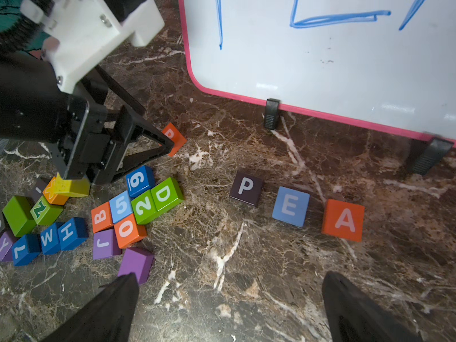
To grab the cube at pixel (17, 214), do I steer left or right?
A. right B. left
B
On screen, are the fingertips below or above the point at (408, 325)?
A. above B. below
A
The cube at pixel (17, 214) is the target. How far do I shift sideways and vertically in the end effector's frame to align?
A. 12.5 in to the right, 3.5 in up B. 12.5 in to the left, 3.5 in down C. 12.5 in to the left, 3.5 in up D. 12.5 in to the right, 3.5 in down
B
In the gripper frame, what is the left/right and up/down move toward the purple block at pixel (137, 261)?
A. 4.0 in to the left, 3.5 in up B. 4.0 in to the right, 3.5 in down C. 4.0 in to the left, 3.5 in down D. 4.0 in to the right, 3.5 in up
C
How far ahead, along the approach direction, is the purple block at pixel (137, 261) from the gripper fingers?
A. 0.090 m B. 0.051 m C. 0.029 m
A
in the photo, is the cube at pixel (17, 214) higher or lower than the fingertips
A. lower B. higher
B
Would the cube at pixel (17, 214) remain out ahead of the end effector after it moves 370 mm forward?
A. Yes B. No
B
